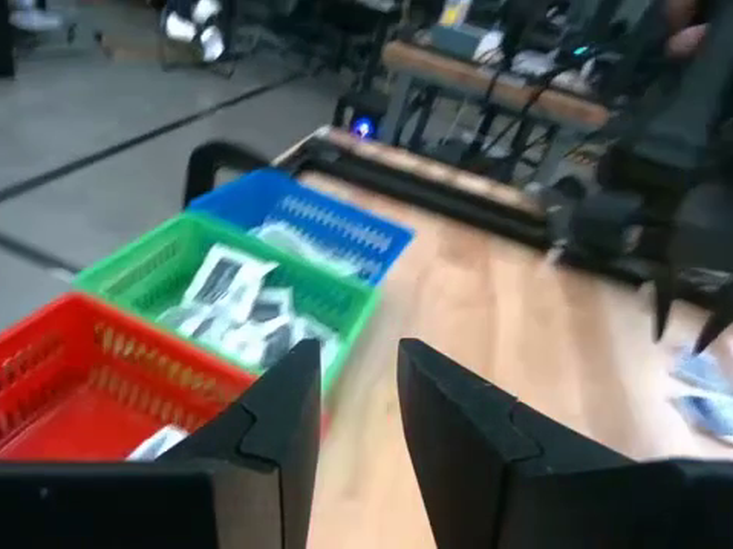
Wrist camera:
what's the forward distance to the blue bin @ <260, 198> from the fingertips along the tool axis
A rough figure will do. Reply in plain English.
Counting only the direction the gripper points, the blue bin @ <260, 198> is ahead of the jaw tips by 35 cm.
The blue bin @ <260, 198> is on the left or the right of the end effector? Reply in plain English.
Horizontally, the blue bin @ <260, 198> is offset from the gripper to the left.
